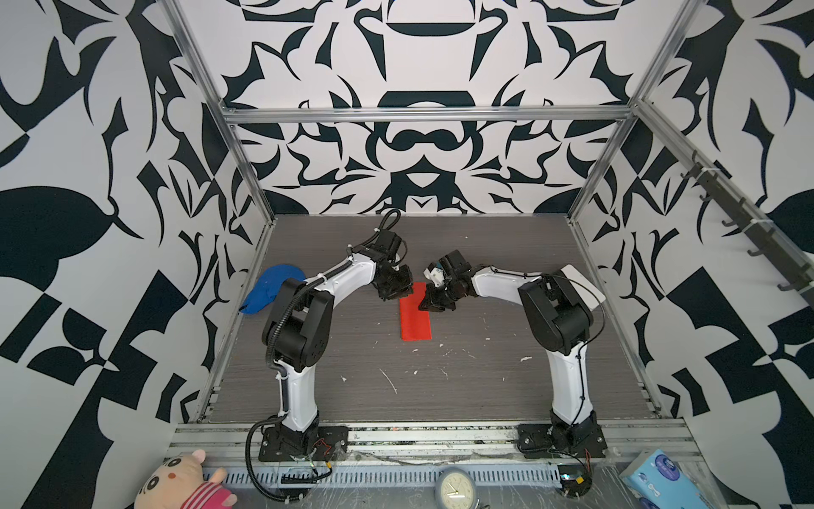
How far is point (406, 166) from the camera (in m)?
1.122
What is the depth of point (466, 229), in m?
1.270
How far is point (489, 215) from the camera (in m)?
1.274
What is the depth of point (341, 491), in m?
0.696
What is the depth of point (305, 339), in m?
0.513
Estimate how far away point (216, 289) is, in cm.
95.9
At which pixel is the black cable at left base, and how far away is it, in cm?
(245, 447), 70.2 cm
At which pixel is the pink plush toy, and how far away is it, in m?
(182, 481), 0.643 m
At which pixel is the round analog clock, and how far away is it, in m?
(455, 487), 0.663 m
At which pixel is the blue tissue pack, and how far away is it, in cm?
(654, 480), 66.4 cm
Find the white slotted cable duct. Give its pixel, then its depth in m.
(363, 475), 0.715 m
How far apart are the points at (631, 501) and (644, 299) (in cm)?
50.3
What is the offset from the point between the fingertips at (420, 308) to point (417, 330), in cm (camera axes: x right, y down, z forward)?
-1.0, 5.8, -4.4
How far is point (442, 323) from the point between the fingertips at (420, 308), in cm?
8.1
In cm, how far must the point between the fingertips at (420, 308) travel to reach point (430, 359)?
15.7
